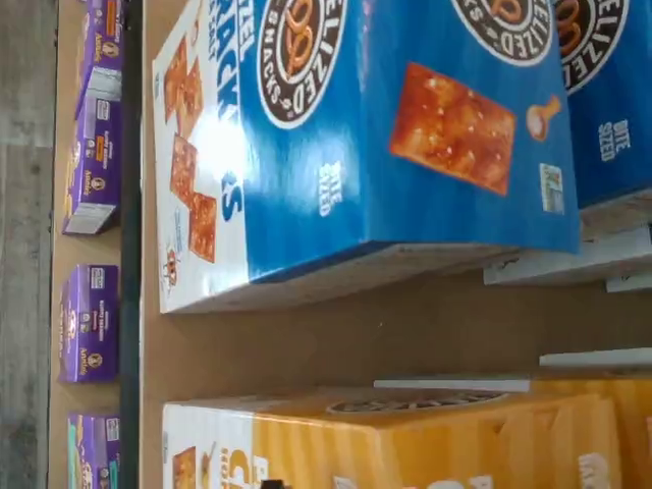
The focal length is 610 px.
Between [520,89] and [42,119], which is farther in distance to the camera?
[42,119]

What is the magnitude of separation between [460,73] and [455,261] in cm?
5.8

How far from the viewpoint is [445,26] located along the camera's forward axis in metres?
0.157

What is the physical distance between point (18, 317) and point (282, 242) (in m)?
0.889

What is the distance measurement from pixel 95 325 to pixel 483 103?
0.668m

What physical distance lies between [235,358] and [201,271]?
95mm

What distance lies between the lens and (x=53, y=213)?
941 mm

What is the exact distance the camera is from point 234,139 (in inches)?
8.80

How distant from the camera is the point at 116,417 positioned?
2.391ft

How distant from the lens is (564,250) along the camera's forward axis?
166 mm

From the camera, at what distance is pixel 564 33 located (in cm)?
24.3

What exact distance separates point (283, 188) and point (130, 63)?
24.8 cm

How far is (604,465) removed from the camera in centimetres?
15.5

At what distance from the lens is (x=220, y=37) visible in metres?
0.240

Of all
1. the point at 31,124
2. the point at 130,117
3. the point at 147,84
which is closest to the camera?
the point at 147,84

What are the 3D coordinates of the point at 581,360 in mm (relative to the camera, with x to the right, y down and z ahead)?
(159, 67, 399)

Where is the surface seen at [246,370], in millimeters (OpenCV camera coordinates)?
(-49, 64, 341)

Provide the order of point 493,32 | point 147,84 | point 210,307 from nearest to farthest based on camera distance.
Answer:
point 493,32 → point 210,307 → point 147,84

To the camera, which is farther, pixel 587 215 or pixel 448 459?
pixel 587 215

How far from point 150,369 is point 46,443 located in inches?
28.65

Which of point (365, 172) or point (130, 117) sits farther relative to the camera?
point (130, 117)

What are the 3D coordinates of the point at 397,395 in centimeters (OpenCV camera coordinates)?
(2.0, 4.5, 19.6)

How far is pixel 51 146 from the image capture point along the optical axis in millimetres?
1005
